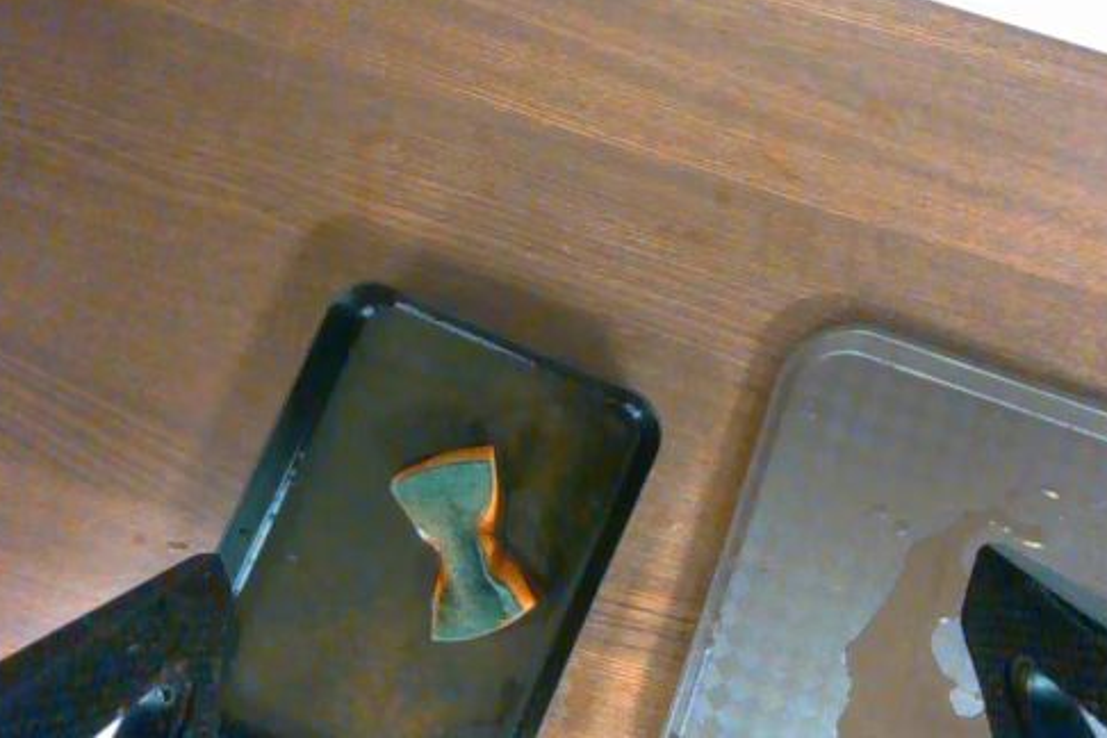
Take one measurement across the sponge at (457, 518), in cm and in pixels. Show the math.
Actual span ≈ 9.8 cm
Edge pixels: (439, 453), (489, 633)
Apparent span = √((489 - 439)² + (633 - 453)²) = 187 px
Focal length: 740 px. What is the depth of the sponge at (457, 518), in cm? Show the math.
Depth = focal length × actual span / apparent span = 740 × 9.8 / 187 = 38.8 cm
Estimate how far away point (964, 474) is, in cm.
42.7
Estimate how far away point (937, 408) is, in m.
0.430
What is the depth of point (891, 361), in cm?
43.2
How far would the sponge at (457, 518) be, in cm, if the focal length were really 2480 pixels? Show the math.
Depth = focal length × actual span / apparent span = 2480 × 9.8 / 187 = 130.0 cm
